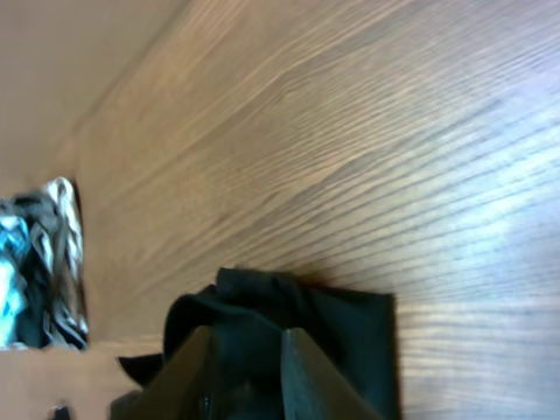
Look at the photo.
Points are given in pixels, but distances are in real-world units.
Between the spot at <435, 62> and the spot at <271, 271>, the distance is 226 mm.
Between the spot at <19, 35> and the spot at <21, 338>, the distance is 469 mm.
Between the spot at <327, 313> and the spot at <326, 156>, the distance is 132 mm.
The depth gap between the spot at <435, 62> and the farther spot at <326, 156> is 58 mm.
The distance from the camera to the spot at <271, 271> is 374 mm.
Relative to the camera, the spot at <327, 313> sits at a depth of 319 mm.
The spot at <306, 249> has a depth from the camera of 347 mm.
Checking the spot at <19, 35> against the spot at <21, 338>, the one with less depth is the spot at <19, 35>.
